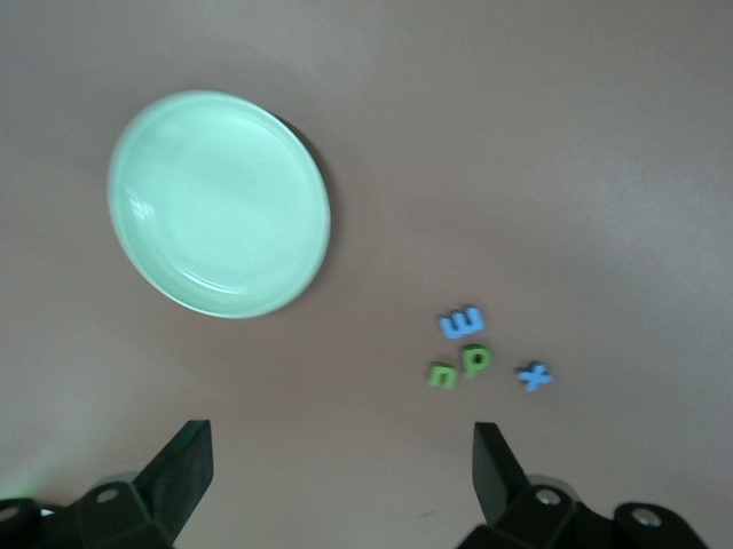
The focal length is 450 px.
the green plate at <218, 204> lateral side vs the fingertips: Left
the green plate at <218, 204> forward offset from fingertips along the approach axis: 25.9 cm
Wrist image vertical direction from the gripper axis for the green plate at <218, 204>: Up
